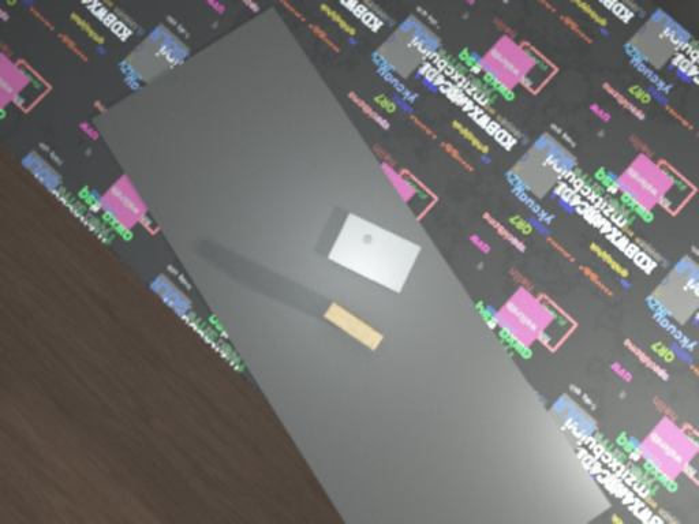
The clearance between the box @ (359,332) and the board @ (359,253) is 3.3 cm.
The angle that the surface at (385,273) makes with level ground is 0 degrees.
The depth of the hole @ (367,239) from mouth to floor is 0.5 cm.
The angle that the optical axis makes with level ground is 85 degrees.
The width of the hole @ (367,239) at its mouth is 1.0 cm.
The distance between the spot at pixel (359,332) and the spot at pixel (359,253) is 9.1 cm.
